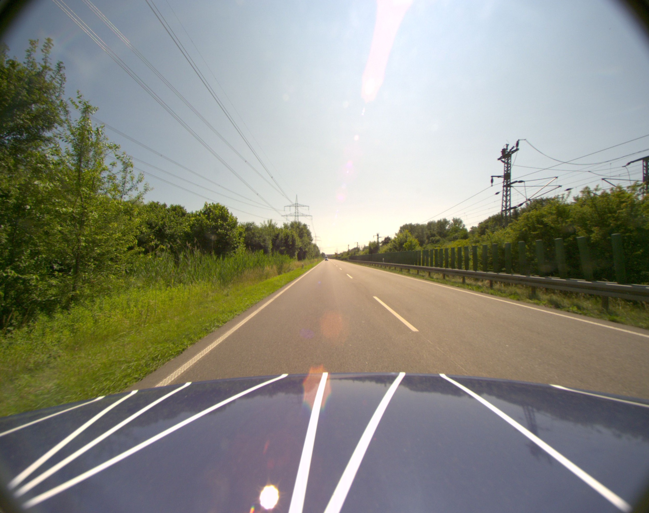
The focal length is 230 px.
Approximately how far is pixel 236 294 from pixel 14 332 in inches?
250

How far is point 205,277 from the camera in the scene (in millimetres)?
12614

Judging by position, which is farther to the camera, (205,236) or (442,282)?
(205,236)

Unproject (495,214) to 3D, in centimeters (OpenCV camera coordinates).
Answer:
(4311, -1122, 5791)

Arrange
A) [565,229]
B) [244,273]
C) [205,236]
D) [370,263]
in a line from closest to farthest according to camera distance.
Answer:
[565,229]
[244,273]
[205,236]
[370,263]

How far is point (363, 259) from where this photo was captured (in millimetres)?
44804

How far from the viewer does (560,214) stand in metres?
9.76

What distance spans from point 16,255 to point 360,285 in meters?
12.4

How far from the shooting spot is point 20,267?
5.58 metres

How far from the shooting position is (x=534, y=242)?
11074 mm

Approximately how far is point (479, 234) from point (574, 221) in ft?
192

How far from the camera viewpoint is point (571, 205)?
372 inches

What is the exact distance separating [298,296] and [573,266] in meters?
10.8

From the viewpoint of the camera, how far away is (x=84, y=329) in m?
6.34

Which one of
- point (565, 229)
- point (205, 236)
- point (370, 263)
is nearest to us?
point (565, 229)

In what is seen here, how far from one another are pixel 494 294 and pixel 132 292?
1388 cm

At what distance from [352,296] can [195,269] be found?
8.61 m

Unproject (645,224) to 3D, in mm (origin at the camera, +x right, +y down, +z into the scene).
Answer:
(10438, -1137, 7442)

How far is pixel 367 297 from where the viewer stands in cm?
923

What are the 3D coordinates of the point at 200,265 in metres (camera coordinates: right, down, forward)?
(-8.14, 0.41, 14.84)

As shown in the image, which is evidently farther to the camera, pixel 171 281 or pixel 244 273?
pixel 244 273

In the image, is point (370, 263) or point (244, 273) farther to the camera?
point (370, 263)

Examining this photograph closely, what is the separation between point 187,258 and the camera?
538 inches
